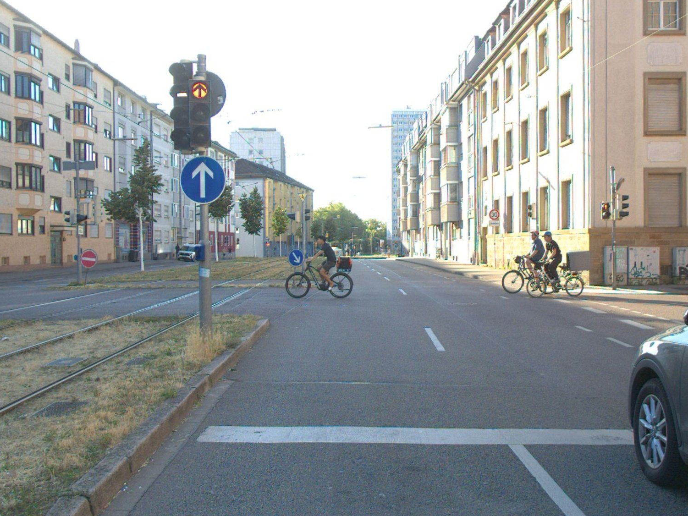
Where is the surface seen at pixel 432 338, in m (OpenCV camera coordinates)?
(1.46, 1.27, 12.22)

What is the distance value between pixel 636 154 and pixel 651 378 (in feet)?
79.0

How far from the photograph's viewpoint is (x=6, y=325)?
45.7 feet

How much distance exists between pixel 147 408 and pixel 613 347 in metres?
7.68

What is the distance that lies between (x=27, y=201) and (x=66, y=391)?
44.1m

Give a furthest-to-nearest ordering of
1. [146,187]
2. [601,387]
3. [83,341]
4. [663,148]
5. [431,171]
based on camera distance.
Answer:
[431,171] → [146,187] → [663,148] → [83,341] → [601,387]

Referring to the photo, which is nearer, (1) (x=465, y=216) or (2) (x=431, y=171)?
(1) (x=465, y=216)

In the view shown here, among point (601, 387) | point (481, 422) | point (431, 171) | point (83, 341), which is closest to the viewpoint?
point (481, 422)

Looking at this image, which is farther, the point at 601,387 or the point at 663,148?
the point at 663,148

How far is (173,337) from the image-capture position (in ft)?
37.6

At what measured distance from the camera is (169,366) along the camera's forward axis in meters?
8.61

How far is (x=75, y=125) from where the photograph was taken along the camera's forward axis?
57.0 metres

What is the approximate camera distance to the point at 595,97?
89.6 ft

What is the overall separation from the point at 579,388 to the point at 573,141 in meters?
22.8

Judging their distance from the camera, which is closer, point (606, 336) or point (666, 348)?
point (666, 348)

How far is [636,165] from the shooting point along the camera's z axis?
27292 mm

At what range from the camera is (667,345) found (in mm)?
4872

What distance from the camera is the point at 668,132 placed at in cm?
2717

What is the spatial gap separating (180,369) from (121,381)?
2.77ft

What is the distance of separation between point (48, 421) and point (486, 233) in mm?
42774

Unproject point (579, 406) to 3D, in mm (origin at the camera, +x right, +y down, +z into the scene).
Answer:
(2307, 1388, 7238)

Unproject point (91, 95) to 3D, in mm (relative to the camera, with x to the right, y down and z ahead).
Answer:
(-19884, -12207, 58505)

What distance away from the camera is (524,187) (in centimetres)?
3690
